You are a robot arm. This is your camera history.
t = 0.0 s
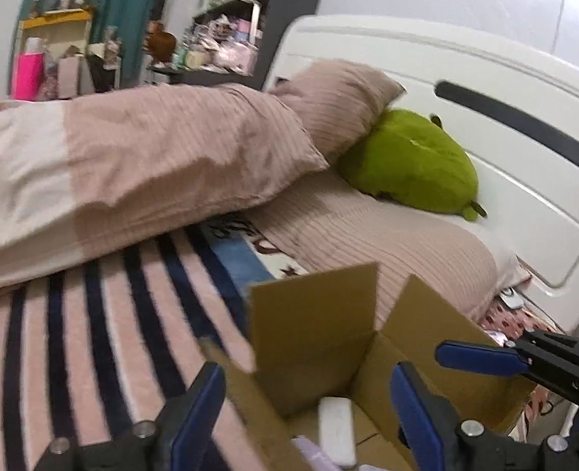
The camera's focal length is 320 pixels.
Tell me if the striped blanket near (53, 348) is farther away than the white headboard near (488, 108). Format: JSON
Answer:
{"answer": false}
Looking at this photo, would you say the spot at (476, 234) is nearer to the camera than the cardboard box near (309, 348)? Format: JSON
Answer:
{"answer": false}
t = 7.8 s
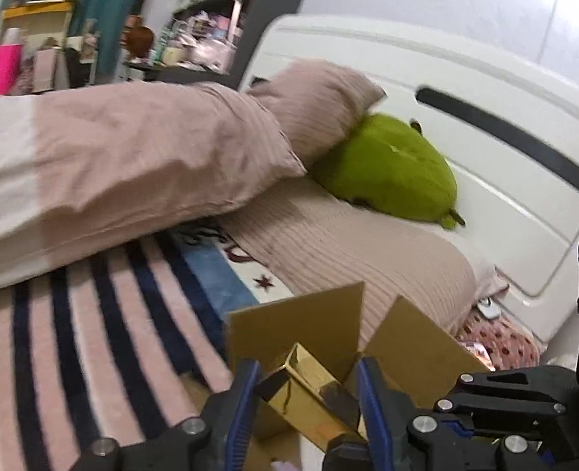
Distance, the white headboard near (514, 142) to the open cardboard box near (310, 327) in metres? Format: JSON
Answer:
{"answer_m": 0.664}
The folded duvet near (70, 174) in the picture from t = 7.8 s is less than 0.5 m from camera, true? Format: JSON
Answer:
{"answer": true}
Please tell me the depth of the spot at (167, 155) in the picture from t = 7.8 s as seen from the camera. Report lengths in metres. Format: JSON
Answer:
{"answer_m": 0.443}
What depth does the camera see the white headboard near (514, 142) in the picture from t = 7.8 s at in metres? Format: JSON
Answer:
{"answer_m": 0.561}
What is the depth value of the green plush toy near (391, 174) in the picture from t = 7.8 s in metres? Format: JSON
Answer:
{"answer_m": 0.608}
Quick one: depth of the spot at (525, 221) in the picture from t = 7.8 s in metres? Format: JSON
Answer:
{"answer_m": 0.548}
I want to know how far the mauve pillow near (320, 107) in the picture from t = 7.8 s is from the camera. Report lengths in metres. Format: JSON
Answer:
{"answer_m": 0.560}
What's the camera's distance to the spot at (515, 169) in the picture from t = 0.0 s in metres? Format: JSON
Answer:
{"answer_m": 0.574}
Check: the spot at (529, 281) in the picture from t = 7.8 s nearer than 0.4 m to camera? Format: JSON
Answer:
{"answer": false}
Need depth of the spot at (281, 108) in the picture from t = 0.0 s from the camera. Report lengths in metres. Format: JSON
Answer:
{"answer_m": 0.541}
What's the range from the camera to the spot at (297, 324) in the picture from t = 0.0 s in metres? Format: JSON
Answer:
{"answer_m": 0.238}
